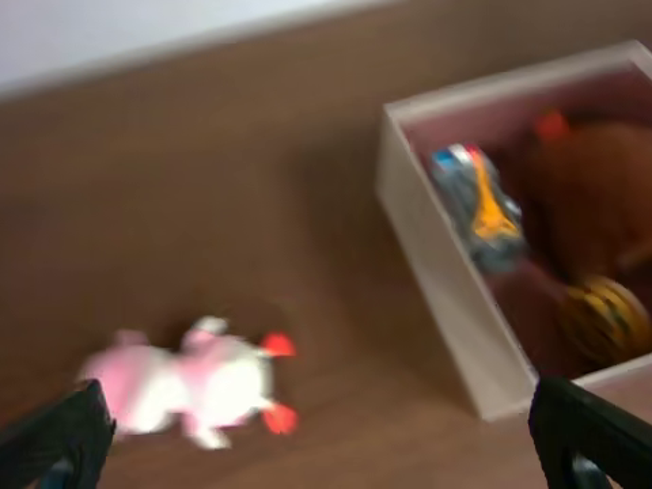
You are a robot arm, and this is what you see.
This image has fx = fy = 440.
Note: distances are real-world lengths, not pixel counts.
Measured point to point, point (80, 74) and point (326, 98) are 27 cm apart.
Point (235, 304) is at a depth of 32 cm.
The distance from the camera to point (510, 251) comes out to 28 cm.
